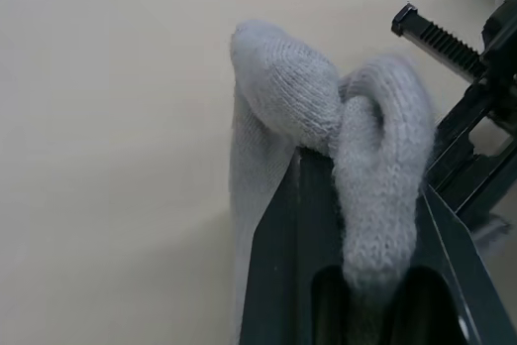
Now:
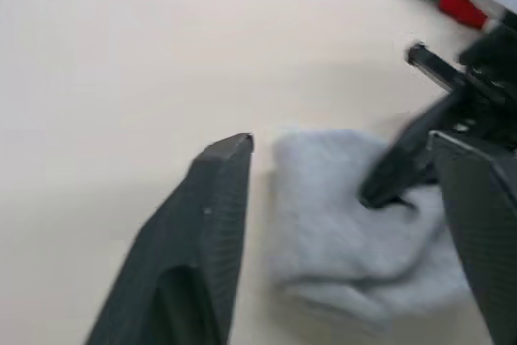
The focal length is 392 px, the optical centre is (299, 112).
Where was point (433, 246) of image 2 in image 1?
hidden
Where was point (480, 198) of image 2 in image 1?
on the gripper
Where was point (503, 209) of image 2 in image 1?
on the gripper
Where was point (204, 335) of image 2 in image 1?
on the gripper
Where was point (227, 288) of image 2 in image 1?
on the gripper
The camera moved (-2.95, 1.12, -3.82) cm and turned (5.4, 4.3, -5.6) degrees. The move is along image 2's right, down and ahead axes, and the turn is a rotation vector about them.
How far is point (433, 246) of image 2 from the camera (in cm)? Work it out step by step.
In image 1: hidden, so can't triangulate
Depth ≈ 14.3 cm
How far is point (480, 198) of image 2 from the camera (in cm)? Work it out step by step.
In image 1: it moves with the camera, so can't triangulate
Depth ≈ 7.3 cm
